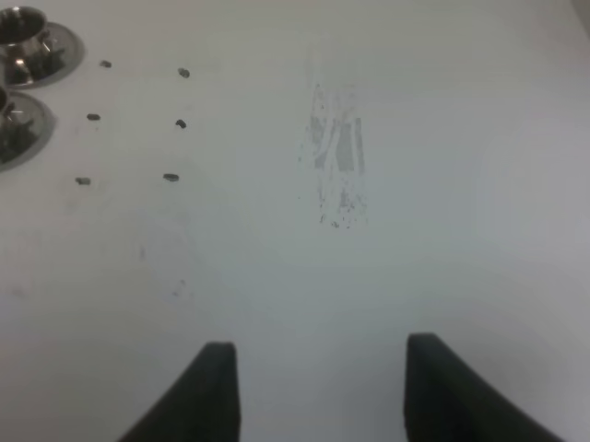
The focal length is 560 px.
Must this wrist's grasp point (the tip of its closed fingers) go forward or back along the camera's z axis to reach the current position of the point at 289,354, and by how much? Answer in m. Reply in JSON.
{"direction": "forward", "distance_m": 0.249}

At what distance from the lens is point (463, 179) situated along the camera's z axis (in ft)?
1.522

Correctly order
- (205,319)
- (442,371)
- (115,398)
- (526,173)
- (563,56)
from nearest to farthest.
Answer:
1. (442,371)
2. (115,398)
3. (205,319)
4. (526,173)
5. (563,56)

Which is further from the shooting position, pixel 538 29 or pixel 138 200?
pixel 538 29

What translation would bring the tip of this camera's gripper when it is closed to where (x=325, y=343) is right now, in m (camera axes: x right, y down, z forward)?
(0.017, 0.052, 0.254)

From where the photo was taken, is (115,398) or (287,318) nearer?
(115,398)

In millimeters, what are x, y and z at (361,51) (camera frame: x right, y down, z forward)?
(64, -169, 557)

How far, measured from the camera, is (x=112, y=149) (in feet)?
1.526

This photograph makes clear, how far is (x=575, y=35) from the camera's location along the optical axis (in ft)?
1.934

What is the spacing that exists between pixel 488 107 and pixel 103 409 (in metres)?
0.402

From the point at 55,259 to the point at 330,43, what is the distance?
1.083 feet

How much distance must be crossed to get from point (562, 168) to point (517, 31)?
18.8 centimetres

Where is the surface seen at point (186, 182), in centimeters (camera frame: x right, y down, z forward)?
(-8.8, -3.1, 44.8)

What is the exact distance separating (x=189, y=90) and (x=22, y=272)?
21.5 cm

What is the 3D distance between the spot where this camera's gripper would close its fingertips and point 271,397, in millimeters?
247

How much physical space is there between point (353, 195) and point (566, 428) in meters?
0.217

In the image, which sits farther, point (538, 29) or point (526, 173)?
point (538, 29)

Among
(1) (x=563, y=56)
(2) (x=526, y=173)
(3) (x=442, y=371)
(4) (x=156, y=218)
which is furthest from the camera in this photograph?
(1) (x=563, y=56)

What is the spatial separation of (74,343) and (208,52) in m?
0.307

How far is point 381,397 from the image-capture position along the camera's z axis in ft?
1.174

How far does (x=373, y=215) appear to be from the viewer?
17.31 inches

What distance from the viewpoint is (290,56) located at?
21.57 inches

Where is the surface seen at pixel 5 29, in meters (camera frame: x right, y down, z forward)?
(-0.265, -0.175, 0.515)

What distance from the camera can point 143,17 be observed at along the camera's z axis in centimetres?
57.6

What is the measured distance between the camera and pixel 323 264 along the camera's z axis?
410mm

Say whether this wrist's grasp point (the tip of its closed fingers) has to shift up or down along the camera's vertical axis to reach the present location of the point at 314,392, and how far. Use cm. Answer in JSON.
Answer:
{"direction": "down", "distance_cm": 7.8}

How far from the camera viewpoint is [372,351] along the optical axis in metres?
0.373
